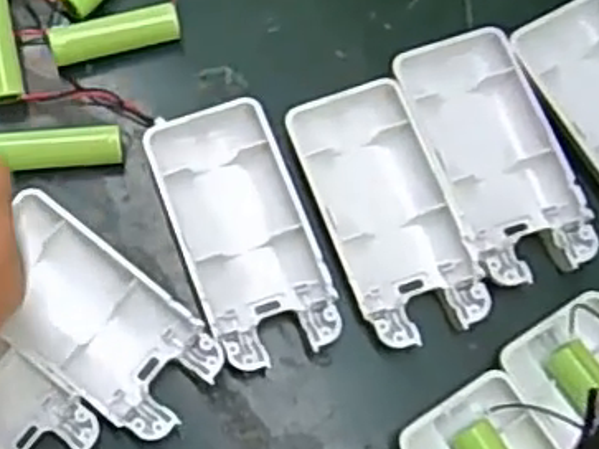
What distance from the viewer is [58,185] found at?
347 millimetres

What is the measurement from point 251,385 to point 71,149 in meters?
0.108

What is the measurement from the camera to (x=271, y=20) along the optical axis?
373mm

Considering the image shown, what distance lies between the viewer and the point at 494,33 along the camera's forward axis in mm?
363

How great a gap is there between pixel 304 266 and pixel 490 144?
3.42 inches

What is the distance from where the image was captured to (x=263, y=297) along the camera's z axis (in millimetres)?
335

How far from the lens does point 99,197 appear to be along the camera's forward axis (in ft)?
1.134

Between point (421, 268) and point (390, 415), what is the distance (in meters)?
0.053

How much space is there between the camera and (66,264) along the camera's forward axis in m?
0.331

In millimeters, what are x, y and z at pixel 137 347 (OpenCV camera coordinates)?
(-57, 43, 326)

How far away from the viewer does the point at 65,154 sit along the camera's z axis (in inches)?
13.36

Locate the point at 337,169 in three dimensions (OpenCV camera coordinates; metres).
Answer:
(0.013, -0.021, 0.354)

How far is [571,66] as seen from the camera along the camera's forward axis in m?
0.374

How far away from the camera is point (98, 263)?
329 millimetres

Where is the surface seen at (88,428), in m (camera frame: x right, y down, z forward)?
(-0.071, 0.068, 0.307)

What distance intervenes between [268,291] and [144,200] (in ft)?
0.193

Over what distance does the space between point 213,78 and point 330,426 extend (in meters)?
0.139
